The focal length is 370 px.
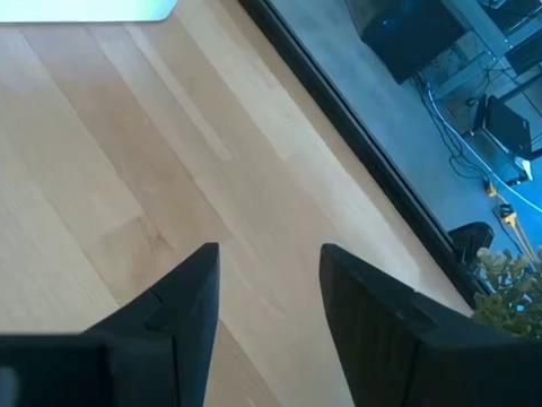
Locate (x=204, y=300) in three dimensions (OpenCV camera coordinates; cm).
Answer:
(-1.4, 2.1, 7.8)

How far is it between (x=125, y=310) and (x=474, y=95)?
351.3 centimetres

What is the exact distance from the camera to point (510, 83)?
3.08 m

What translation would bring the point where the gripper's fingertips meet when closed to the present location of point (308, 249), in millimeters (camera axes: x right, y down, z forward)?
(31, 21, 207)

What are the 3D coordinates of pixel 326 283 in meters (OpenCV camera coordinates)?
(0.015, 0.021, 0.101)

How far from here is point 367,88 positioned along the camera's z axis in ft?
7.86

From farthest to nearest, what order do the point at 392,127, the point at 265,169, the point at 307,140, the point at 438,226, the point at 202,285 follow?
the point at 392,127
the point at 438,226
the point at 307,140
the point at 265,169
the point at 202,285

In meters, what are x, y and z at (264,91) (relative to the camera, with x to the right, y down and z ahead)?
(-0.007, -0.113, 0.369)

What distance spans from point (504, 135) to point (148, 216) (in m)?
3.31

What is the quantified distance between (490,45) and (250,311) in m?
3.23

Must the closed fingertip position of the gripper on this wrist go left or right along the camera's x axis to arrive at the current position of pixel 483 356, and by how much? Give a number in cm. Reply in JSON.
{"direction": "right", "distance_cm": 2.6}

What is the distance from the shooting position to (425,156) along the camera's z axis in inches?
96.53

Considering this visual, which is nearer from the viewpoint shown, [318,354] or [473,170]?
[318,354]

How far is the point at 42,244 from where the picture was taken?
0.649 feet

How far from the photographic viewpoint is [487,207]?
2623 millimetres

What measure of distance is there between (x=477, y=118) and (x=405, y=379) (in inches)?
134.27

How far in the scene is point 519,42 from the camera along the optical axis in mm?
2819

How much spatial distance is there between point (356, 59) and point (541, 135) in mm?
1818

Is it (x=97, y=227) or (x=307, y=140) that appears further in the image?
(x=307, y=140)

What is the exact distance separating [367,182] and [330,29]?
2.33m

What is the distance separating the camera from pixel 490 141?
10.000ft

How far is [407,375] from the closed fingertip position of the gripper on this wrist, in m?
0.05

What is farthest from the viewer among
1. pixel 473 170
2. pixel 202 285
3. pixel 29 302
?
pixel 473 170

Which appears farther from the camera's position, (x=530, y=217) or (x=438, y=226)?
(x=530, y=217)

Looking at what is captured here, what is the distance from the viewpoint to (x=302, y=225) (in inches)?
12.72

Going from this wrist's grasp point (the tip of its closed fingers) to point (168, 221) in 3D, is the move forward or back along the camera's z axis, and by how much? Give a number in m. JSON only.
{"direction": "forward", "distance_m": 0.141}

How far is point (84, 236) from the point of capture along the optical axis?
0.699 feet
